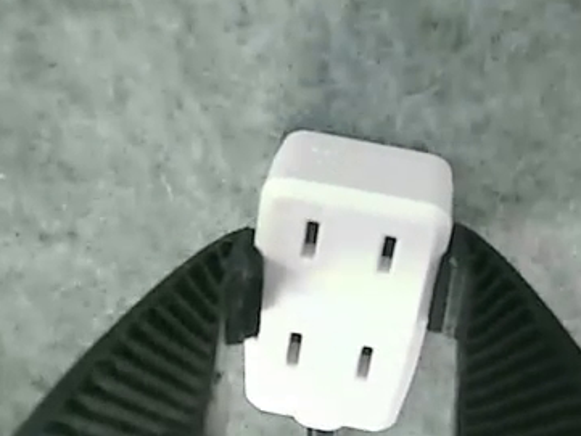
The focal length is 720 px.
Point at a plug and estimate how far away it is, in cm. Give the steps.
Position in the image: (354, 219)
Edge pixels: (264, 271), (430, 302)
Size in pixels = √((430 - 264)² + (302 - 271)²) = 169 px
True size ≈ 2.7 cm
Distance from the camera = focal length × true size / size in pixels = 720 × 2.7 / 169 = 11.5 cm
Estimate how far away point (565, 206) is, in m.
0.124
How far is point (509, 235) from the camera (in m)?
0.127
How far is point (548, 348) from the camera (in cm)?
9.7
